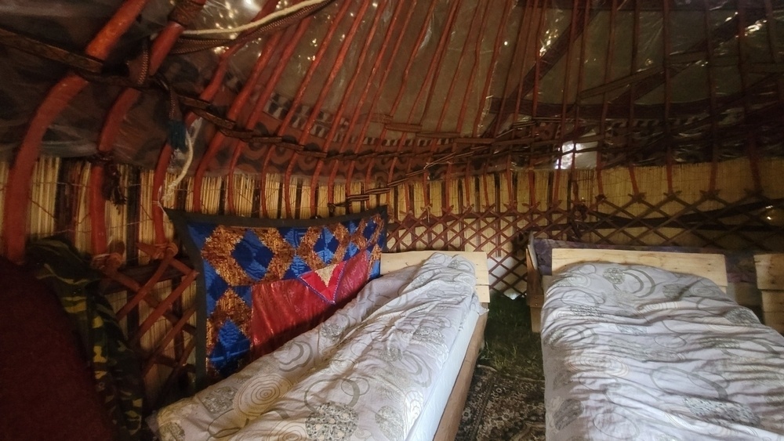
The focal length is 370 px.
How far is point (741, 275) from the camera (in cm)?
190.8
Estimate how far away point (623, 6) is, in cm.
184.8
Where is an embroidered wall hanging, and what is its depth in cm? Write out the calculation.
Pixel: (272, 279)
Edge pixels: (198, 313), (385, 227)
Size in pixels = √((385 − 198)² + (313 − 227)²) = 206 px
Real size ≈ 89.4 cm
Distance from the camera = focal length × real size / size in pixels = 370 × 89.4 / 206 = 160.6 cm
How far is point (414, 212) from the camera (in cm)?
276.7
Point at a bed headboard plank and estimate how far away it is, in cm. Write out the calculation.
Pixel: (650, 259)
Edge pixels: (553, 253), (725, 267)
Size in pixels = √((725 − 553)² + (267 − 253)²) = 173 px
Real size ≈ 90.1 cm
Distance from the camera = focal length × real size / size in pixels = 370 × 90.1 / 173 = 192.7 cm
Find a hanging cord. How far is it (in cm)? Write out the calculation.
Pixel: (188, 159)
Edge pixels: (162, 207), (199, 117)
Size in pixels = √((199 − 162)² + (207 − 117)²) = 97 px
Real size ≈ 34.5 cm
Distance from the camera = focal length × real size / size in pixels = 370 × 34.5 / 97 = 131.6 cm
